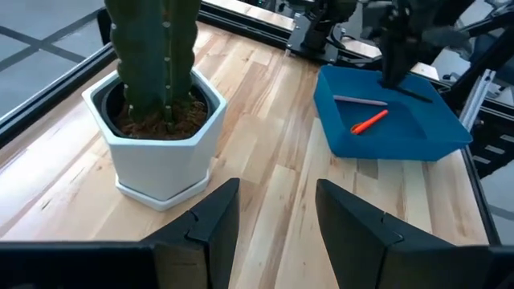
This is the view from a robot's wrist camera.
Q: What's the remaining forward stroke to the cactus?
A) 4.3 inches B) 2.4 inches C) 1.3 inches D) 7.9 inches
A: A
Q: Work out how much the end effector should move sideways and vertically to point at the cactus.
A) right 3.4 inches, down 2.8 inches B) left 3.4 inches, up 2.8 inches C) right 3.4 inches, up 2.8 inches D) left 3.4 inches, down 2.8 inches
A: B
